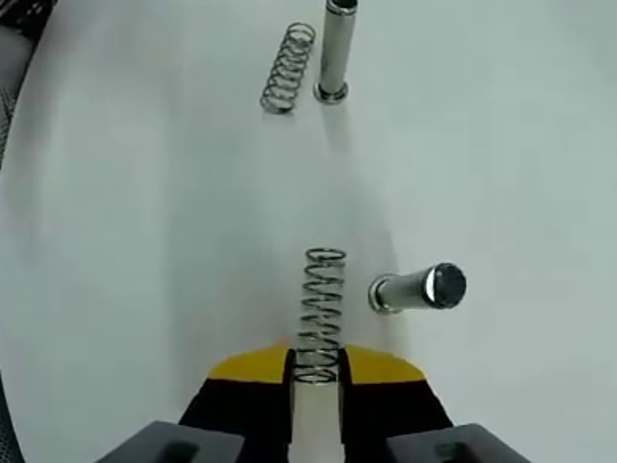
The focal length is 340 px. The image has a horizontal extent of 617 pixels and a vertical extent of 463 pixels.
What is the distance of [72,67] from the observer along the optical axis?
160 millimetres

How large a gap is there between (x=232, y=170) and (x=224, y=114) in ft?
0.10

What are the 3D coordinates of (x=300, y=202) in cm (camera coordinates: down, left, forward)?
(-1.2, 0.3, 14.2)

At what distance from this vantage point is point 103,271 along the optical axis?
133 mm

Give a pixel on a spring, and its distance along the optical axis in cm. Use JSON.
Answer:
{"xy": [324, 295], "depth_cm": 13.3}

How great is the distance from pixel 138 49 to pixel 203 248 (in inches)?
5.20

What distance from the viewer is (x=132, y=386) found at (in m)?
0.12

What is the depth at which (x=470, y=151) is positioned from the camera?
0.492ft

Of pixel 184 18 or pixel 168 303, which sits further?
pixel 184 18

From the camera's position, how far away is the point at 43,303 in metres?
0.13

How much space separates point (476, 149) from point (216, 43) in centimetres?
15.2

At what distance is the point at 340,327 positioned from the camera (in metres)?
0.13

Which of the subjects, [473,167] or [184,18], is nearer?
[473,167]

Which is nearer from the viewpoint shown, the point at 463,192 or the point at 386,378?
the point at 386,378

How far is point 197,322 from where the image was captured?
5.09 inches

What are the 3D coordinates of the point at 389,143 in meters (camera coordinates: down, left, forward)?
(-0.041, -0.038, 0.150)

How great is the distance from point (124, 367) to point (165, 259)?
53 millimetres

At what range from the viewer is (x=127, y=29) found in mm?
167
